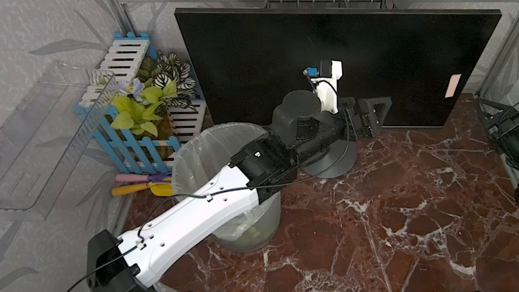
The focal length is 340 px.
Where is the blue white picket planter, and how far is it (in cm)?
(123, 61), 93.8 cm
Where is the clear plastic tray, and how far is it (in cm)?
(25, 167), 69.3 cm
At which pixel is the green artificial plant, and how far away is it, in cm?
(160, 77), 86.9 cm
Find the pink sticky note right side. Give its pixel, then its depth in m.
(450, 92), 0.796 m
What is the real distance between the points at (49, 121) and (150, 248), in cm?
52.3
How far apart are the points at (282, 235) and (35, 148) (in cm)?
59.4
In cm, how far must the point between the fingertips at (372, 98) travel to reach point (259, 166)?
26.7
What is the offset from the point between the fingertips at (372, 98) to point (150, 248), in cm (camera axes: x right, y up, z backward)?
-32.0, -20.1, 22.4
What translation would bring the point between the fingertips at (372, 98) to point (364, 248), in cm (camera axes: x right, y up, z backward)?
2.3, -37.5, -23.5
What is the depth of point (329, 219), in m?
0.93
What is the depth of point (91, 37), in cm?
90.2
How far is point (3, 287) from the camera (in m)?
0.64
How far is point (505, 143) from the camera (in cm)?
66.8
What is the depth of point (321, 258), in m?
0.87
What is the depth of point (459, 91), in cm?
79.6
